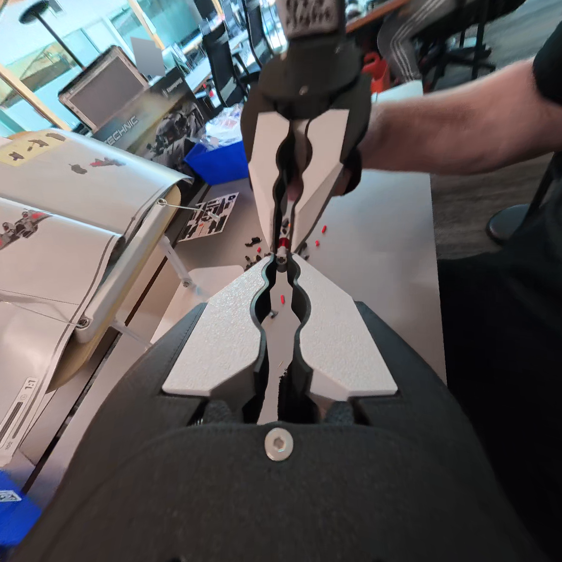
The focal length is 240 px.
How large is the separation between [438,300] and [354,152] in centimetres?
20.6

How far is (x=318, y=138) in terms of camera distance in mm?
155

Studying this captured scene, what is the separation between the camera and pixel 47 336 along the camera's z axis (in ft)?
0.750

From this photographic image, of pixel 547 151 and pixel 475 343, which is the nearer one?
pixel 475 343

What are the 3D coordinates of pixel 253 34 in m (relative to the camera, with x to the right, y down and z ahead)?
(-0.303, -2.664, 2.554)

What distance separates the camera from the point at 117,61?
29.65 inches

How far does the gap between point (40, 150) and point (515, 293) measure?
0.573 metres

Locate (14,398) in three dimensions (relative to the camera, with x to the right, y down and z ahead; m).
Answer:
(-0.236, 0.104, 0.209)

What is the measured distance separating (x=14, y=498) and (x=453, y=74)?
2.966 meters

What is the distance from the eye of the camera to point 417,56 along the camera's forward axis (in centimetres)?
168.9

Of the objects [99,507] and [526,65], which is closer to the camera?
[99,507]

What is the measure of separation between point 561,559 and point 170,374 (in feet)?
1.094

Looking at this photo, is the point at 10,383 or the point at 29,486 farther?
the point at 29,486

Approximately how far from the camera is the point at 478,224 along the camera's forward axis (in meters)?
1.100

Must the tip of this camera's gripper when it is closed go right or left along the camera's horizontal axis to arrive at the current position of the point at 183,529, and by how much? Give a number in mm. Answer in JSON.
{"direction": "left", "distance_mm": 16}

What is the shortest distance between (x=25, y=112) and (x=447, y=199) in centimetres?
650.1

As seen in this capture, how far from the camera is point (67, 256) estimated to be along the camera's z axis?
254 millimetres

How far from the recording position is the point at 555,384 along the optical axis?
179 millimetres

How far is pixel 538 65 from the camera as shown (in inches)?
8.89

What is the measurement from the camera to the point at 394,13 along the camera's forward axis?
140.2 cm

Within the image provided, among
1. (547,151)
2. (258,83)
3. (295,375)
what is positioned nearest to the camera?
(295,375)

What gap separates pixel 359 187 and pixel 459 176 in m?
1.247

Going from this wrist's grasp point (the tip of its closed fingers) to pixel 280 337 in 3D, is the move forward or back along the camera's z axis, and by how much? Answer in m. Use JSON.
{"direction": "forward", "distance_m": 0.189}

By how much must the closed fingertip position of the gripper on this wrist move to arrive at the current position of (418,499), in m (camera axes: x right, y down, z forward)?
(0.024, 0.054, -0.110)

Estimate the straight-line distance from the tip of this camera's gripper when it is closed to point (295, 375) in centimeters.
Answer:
8.8

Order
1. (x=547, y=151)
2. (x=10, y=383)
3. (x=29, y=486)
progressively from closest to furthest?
(x=10, y=383), (x=547, y=151), (x=29, y=486)

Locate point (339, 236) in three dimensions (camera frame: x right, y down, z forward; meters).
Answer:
(0.099, -0.074, 0.398)
